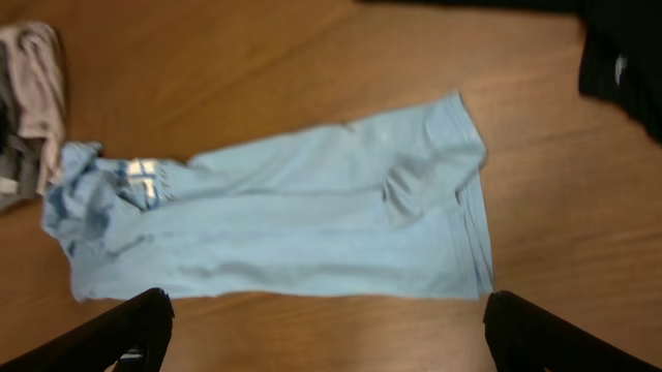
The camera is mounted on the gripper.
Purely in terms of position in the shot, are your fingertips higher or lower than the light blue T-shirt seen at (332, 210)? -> Lower.
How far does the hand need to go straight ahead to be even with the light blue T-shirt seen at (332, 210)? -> 0.27 metres.
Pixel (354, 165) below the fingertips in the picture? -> No.
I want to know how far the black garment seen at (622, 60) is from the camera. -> 0.27 metres.
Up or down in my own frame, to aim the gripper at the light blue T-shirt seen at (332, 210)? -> Down.
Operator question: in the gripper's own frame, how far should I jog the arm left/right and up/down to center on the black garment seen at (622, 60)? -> Right: 0.24 metres and up: 0.05 metres.
